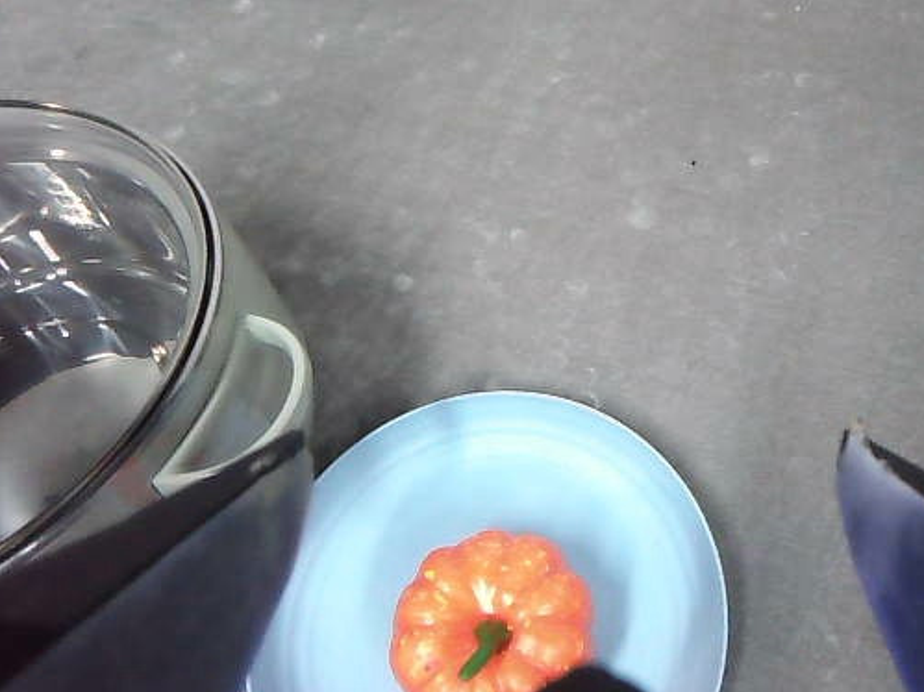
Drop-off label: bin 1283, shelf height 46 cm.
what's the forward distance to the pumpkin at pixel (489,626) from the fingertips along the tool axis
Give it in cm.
The pumpkin at pixel (489,626) is 12.9 cm ahead.
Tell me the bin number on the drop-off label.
Bin 1283
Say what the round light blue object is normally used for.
It is normally used for serving or holding food.
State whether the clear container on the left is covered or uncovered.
Uncovered, with its top open.
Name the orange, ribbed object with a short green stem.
It is a pumpkin, probably a toy or decorative one.
